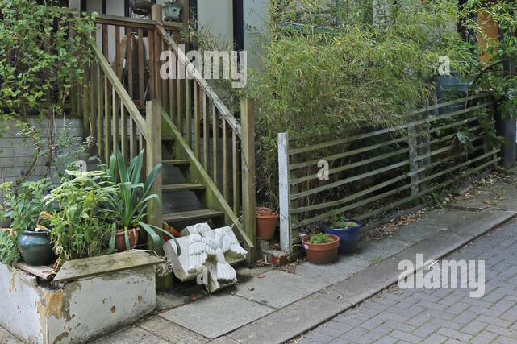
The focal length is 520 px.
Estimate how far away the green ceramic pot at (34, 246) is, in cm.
351.4
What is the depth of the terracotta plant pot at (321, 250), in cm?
465.6
